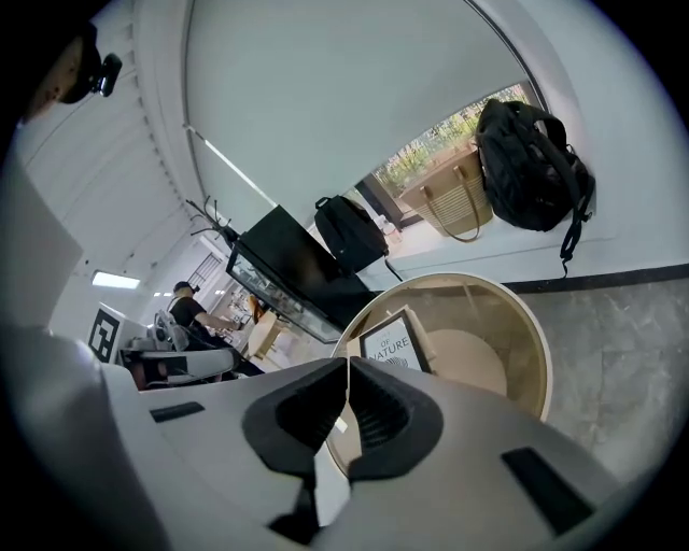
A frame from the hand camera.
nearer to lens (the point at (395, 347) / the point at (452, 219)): the point at (395, 347)
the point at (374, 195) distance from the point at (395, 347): 856 millimetres
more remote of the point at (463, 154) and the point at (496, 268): the point at (496, 268)
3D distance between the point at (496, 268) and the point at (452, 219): 295 millimetres
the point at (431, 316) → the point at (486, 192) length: 489 millimetres
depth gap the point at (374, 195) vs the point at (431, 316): 323 millimetres
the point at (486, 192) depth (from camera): 402 millimetres
